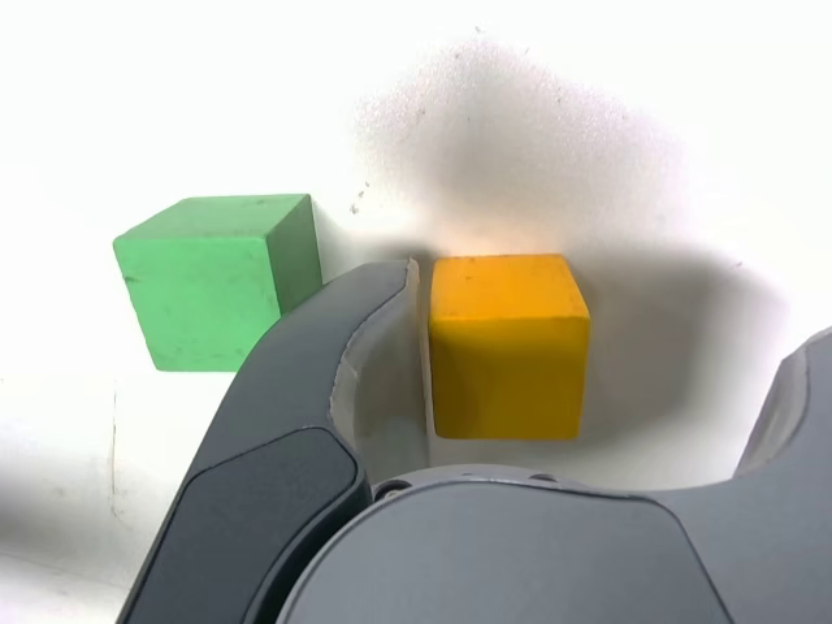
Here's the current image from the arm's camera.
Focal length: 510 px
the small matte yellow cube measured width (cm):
3.9
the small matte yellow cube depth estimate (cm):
12.5
